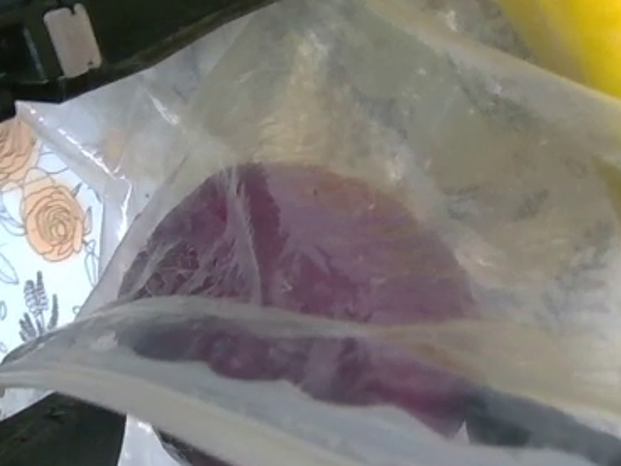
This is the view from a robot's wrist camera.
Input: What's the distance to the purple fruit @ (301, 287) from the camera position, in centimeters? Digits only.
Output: 13.8
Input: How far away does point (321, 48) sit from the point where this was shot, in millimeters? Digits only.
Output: 198
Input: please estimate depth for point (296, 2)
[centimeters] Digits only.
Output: 19.8
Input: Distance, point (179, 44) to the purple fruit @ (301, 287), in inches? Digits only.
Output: 2.3
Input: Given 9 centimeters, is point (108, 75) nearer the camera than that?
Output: no
